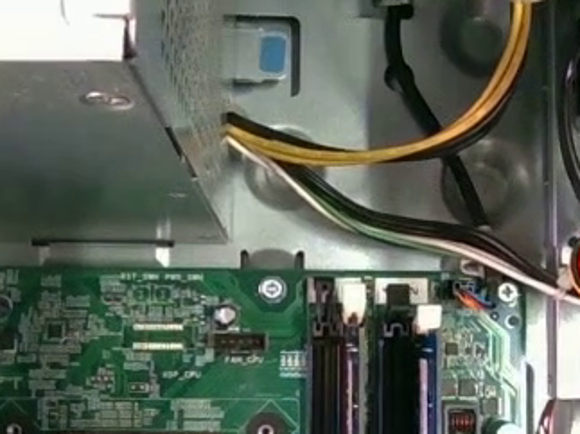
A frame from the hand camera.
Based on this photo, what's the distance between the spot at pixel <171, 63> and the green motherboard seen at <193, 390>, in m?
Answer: 0.127
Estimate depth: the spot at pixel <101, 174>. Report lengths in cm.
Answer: 13.5
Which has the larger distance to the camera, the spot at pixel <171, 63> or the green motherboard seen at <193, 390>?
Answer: green motherboard seen at <193, 390>
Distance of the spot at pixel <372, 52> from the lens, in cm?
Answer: 24.1
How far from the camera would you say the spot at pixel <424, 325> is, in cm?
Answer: 19.6
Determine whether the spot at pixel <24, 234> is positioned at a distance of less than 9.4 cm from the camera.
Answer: No
